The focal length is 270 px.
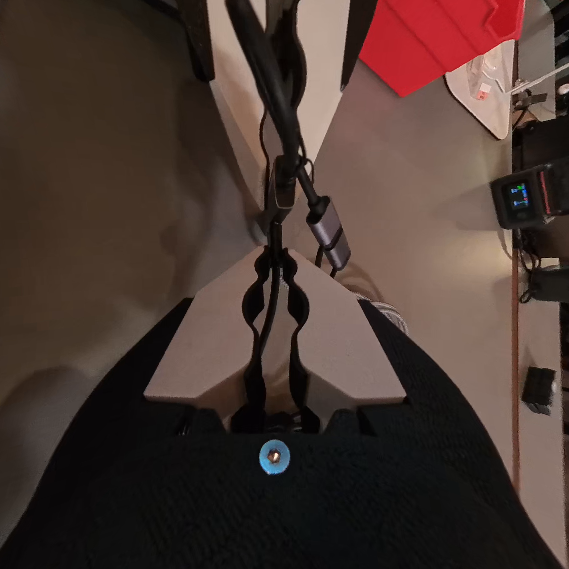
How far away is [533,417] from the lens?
43.0 centimetres

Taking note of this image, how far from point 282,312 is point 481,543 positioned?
0.177m

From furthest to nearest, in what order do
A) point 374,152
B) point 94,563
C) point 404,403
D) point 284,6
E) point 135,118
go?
point 374,152 > point 135,118 > point 284,6 > point 404,403 > point 94,563

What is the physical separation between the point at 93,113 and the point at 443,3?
268 millimetres

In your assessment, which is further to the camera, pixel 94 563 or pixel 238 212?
pixel 238 212

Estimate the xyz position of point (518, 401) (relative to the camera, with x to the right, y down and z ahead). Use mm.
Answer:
(336, 167, 409)

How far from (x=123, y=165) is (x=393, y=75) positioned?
27.9 centimetres

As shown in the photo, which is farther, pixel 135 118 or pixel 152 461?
pixel 135 118

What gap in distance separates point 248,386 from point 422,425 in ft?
0.138

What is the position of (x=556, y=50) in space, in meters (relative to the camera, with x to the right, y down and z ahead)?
(1.687, -1.469, 1.649)

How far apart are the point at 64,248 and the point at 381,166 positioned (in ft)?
0.920

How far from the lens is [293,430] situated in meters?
0.214

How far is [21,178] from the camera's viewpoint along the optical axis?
0.450 feet

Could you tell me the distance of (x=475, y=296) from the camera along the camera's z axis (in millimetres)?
361

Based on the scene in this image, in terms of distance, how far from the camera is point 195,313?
0.292 ft

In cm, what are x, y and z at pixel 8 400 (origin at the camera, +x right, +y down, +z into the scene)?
(-14.1, 5.8, 13.6)

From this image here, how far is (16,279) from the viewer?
137mm

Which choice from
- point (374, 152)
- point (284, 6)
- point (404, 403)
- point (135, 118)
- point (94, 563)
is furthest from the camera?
point (374, 152)

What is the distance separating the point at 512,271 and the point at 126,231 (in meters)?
0.507

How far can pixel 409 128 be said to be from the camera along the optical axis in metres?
0.303

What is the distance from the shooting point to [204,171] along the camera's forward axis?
186 mm

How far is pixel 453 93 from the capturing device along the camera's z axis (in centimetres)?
34.4

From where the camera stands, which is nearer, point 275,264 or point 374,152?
point 275,264
